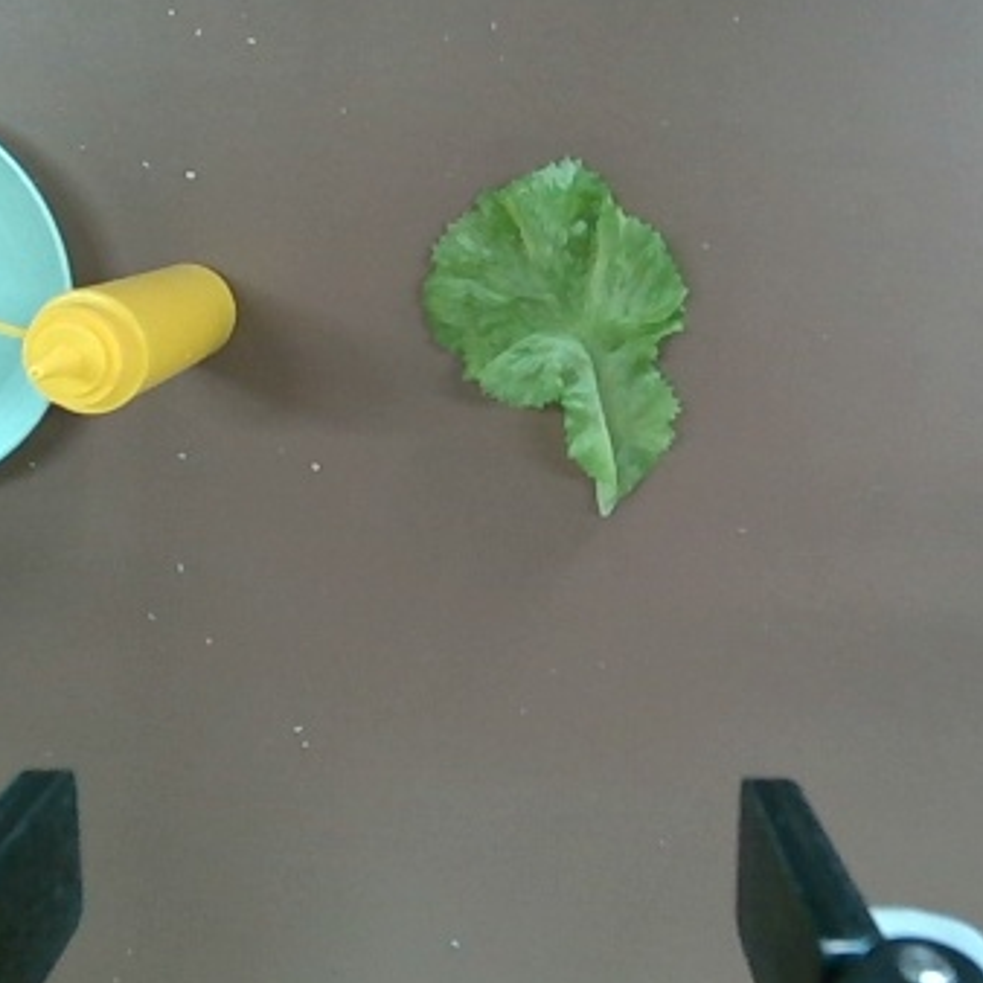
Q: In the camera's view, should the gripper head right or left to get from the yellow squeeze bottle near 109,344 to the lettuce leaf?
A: Right
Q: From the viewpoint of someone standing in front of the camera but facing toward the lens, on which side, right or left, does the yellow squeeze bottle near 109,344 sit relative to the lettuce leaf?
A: Right
